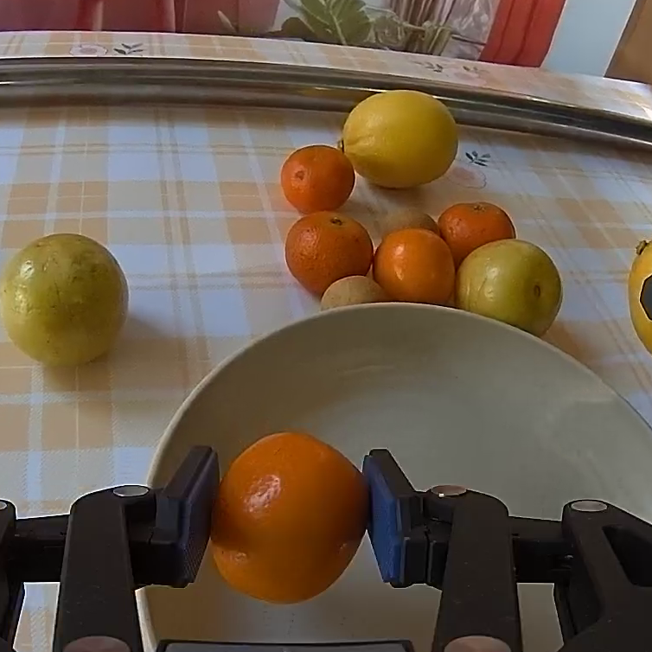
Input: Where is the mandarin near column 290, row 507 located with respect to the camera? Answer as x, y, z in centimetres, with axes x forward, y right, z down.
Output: (12.4, 0.1, 3.9)
